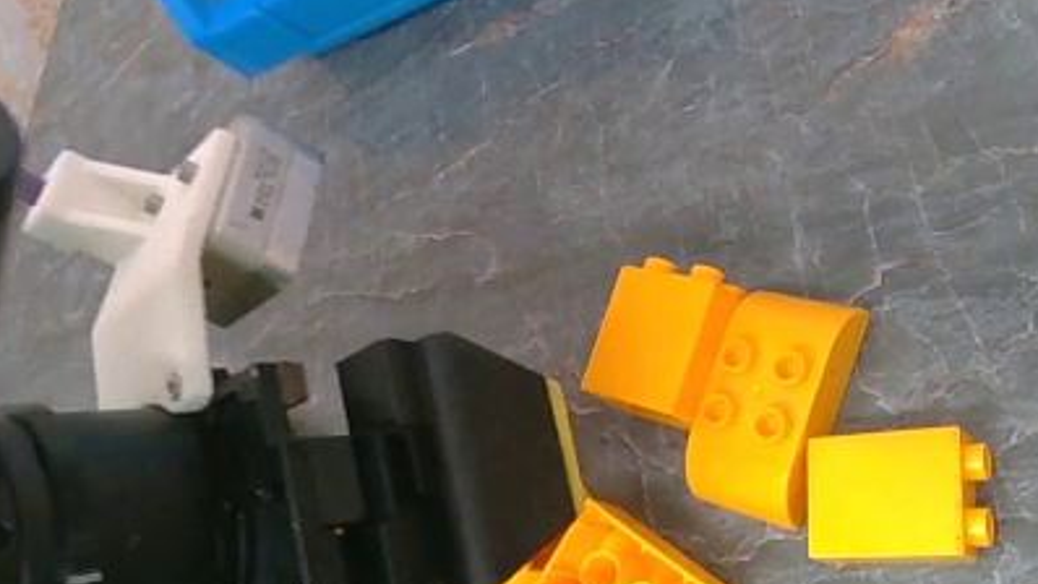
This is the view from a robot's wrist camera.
Q1. To move the orange lego at [786, 358] off the picture by the shortest route, should it be slid right or left?
A1. right

Q2. If this photo were mirrored left to right, would the orange lego at [786, 358] end up on the left half?
A2. yes

